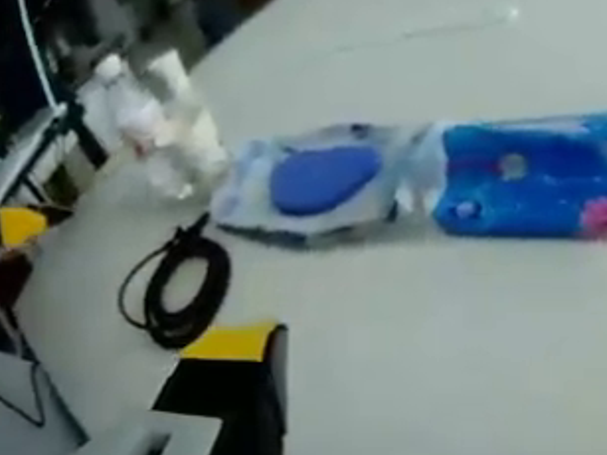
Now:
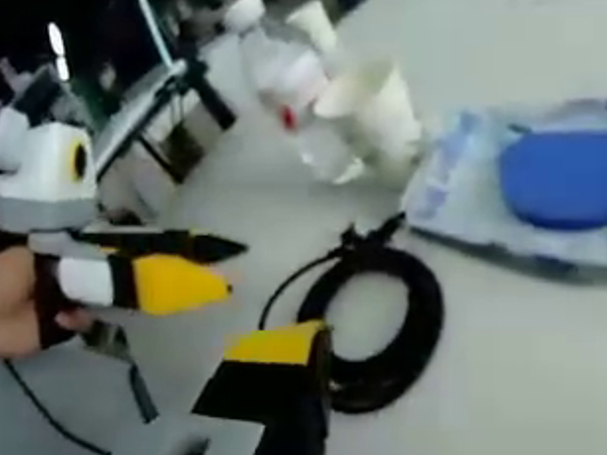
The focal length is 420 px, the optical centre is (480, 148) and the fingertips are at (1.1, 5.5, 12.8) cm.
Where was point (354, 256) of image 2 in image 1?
[181, 247]
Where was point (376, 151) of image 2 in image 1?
[195, 170]
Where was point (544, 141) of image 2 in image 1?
[303, 157]
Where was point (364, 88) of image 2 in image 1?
[185, 124]
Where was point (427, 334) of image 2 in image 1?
[218, 292]
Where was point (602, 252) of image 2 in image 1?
[316, 225]
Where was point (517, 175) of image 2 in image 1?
[280, 181]
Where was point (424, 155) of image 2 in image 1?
[226, 172]
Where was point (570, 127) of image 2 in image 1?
[323, 146]
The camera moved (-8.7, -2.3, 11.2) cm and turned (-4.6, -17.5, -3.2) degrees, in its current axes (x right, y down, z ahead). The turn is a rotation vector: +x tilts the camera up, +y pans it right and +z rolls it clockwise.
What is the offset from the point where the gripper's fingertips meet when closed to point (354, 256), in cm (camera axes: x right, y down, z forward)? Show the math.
Match in image 1: (181, 247)
Lens distortion: too large to triangulate
Depth ≈ 25.7 cm
Right of the camera ≈ -8.1 cm
Down from the camera ≈ 7.0 cm
Offset = (right, down, depth) − fingertips = (-8.1, 7.0, 25.7) − (1.1, 5.5, 12.8) = (-9.2, 1.5, 12.9) cm
Between the fingers? no
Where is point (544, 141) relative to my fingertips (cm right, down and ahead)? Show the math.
Match in image 1: (303, 157)
Lens distortion: too large to triangulate
Depth ≈ 26.9 cm
Right of the camera = (x − centre x) × depth ÷ focal length = (544 − 480) × 26.9 ÷ 420 = 4.1 cm
Down from the camera = (y − centre y) × depth ÷ focal length = (141 − 148) × 26.9 ÷ 420 = -0.4 cm
Offset = (right, down, depth) − fingertips = (4.1, -0.4, 26.9) − (1.1, 5.5, 12.8) = (3.0, -5.9, 14.1) cm
Between the fingers? no
